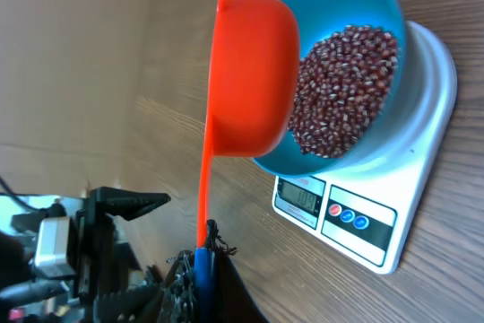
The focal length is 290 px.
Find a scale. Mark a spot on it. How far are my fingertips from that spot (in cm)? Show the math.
Where the fingertips would meet: at (211, 267), depth ≈ 9.5 cm
Scale: at (352, 203), depth ≈ 27.4 cm
Ahead = object depth - fingertip depth = 27.4 - 9.5 = 17.9 cm
Right of the fingertips ≈ 13.3 cm
Down from the fingertips ≈ 0.6 cm
Straight-line distance = sqrt(ahead^2 + right^2 + down^2) = sqrt(17.9^2 + 13.3^2 + 0.6^2) = 22.3 cm
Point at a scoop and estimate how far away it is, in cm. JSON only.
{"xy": [261, 88], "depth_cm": 9.6}
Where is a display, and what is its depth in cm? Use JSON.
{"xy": [295, 194], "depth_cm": 33.6}
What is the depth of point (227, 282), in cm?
7.0
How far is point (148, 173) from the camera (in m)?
0.79
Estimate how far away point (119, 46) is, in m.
0.87
